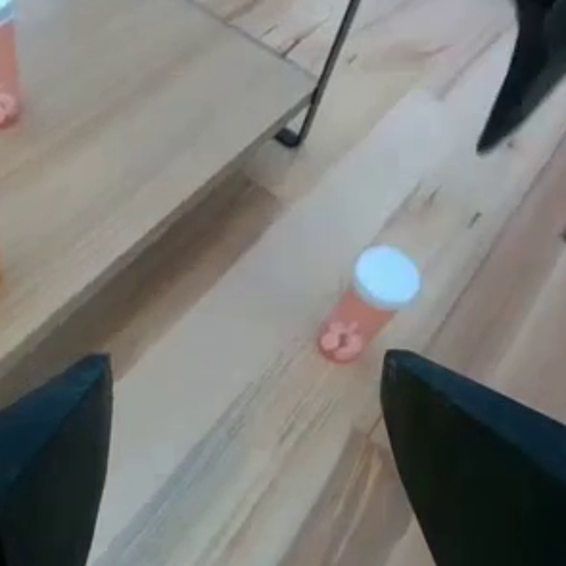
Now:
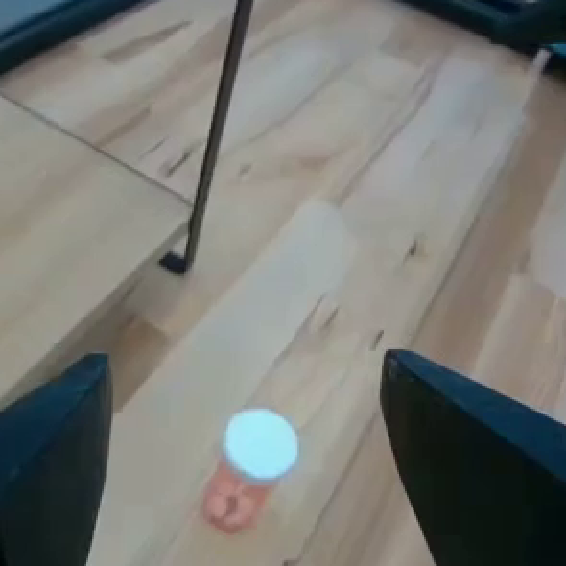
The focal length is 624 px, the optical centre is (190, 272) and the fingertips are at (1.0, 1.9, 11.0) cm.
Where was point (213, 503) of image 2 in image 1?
[326, 339]
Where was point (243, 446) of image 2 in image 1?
[372, 276]
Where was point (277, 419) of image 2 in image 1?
[401, 257]
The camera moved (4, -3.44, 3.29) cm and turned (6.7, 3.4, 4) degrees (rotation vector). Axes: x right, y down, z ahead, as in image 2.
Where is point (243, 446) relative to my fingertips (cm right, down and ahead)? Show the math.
Match in image 1: (372, 276)
Lens distortion: small
Corrected for the turn = (372, 276) rotated by (-6.7, -3.4, -4) degrees = (336, 337)
Shift in y = 337 - 446 = -109 px
Pixels from centre = 337 - 272 = 65 px
Depth = (focal length * move down - pixels from centre * move ahead) / shift = (624 * (-3.44) - 65 * 3.29) / (-109) = (-2146.56 - 213.85) / (-109) = -2360.41 / (-109) = 21.7 cm
Right of the camera = (x - centre x) * depth / focal length = (243 - 190) * 21.7 / 624 = 1.8 cm
Down from the camera = (y - centre y) * depth / focal length = (446 - 272) * 21.7 / 624 = 6.1 cm
Offset = (right, down, depth) - fingertips = (1.8, 6.1, 21.7) - (1.0, 1.9, 11.0) = (0.8, 4.2, 10.7) cm
Between the fingers? no
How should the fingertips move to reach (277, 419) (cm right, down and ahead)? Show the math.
Match in image 1: (401, 257)
Lens distortion: small
Corrected for the turn = (401, 257) rotated by (-6.7, -3.4, -4) degrees = (362, 316)
Shift in y = 316 - 419 = -103 px
Pixels from centre = 316 - 272 = 44 px
Depth = (focal length * move down - pixels from centre * move ahead) / shift = (624 * (-3.44) - 44 * 3.29) / (-103) = (-2146.56 - 144.76) / (-103) = -2291.32 / (-103) = 22.2 cm
Right of the camera = (x - centre x) * depth / focal length = (277 - 190) * 22.2 / 624 = 3.1 cm
Down from the camera = (y - centre y) * depth / focal length = (419 - 272) * 22.2 / 624 = 5.2 cm
Offset = (right, down, depth) - fingertips = (3.1, 5.2, 22.2) - (1.0, 1.9, 11.0) = (2.1, 3.3, 11.2) cm
Between the fingers? no
